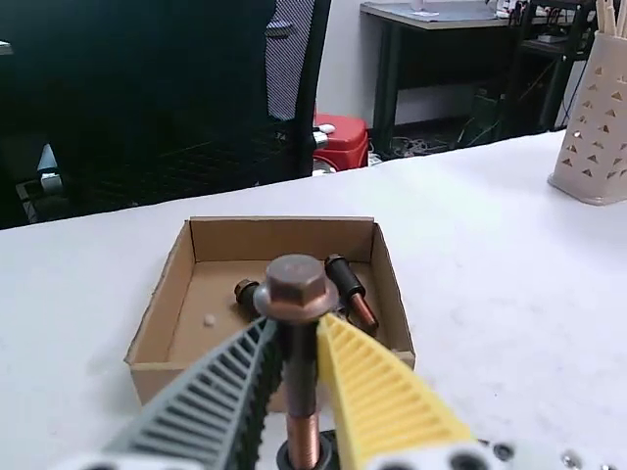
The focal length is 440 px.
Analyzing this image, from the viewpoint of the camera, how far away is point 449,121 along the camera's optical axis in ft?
7.654

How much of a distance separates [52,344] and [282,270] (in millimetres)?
218

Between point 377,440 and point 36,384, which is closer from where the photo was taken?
point 377,440

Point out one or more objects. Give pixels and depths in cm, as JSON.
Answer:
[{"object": "bolt", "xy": [295, 286], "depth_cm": 11.6}]

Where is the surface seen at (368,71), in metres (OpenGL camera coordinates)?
(0.267, 0.782, -2.119)

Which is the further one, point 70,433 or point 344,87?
point 344,87

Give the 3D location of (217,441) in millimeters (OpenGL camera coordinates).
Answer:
(-18, -39, -84)

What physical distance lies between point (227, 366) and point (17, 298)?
0.257m

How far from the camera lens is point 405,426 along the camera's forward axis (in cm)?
8.6

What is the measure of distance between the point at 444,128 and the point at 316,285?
7.852 feet

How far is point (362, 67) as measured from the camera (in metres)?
2.099

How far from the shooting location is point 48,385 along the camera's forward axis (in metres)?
0.248

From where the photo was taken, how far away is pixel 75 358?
0.872 ft

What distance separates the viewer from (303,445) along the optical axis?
14.7 cm

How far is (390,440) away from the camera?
8.4 cm

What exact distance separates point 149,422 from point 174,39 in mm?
594

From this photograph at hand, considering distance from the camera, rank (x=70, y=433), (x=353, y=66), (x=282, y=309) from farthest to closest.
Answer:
(x=353, y=66) > (x=70, y=433) > (x=282, y=309)

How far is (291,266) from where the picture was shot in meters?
0.123
